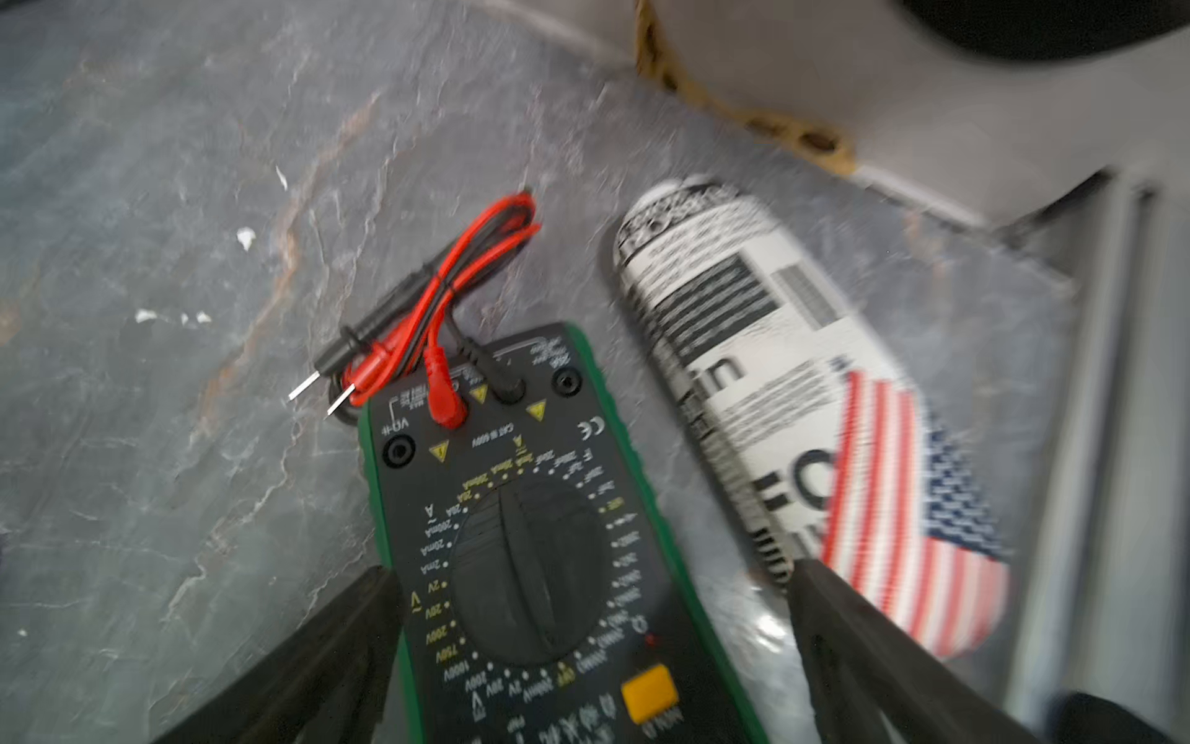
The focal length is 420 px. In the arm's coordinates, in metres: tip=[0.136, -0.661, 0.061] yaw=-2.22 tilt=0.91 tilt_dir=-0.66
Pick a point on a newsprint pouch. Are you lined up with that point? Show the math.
Newsprint pouch: at (760, 361)
Spot straight below the gripper: (594, 587)
Gap right in the picture: about 0.047 m
Gap up in the picture: about 0.055 m
Picture right, in the arm's axes = (cos(yaw), sin(yaw)) = (cos(-2.22), sin(-2.22)) = (-0.605, -0.797)
Picture up, in the arm's axes = (-sin(yaw), cos(yaw)) = (0.797, -0.605)
Move = gap right * picture right + gap up * picture up = 0.047 * (-0.605, -0.797) + 0.055 * (0.797, -0.605) = (0.015, -0.071) m
Target = tip + move = (0.136, -0.661) + (0.015, -0.071) = (0.151, -0.732) m
Distance to move = sqrt(0.015^2 + (-0.071)^2) = 0.073 m
Lined up (within 0.02 m)? 0.073 >= 0.02, so no
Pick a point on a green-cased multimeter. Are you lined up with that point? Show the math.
Green-cased multimeter: at (534, 463)
Spot straight below the gripper: (594, 587)
Gap right in the picture: about -0.018 m
Gap up in the picture: about 0.030 m
Picture right, in the arm's axes = (cos(yaw), sin(yaw)) = (cos(-2.22), sin(-2.22)) = (-0.605, -0.797)
Picture up, in the arm's axes = (-sin(yaw), cos(yaw)) = (0.797, -0.605)
Move = gap right * picture right + gap up * picture up = -0.018 * (-0.605, -0.797) + 0.030 * (0.797, -0.605) = (0.035, -0.004) m
Target = tip + move = (0.136, -0.661) + (0.035, -0.004) = (0.171, -0.665) m
Distance to move = sqrt(0.035^2 + (-0.004)^2) = 0.035 m
Lined up (within 0.02 m)? 0.035 >= 0.02, so no
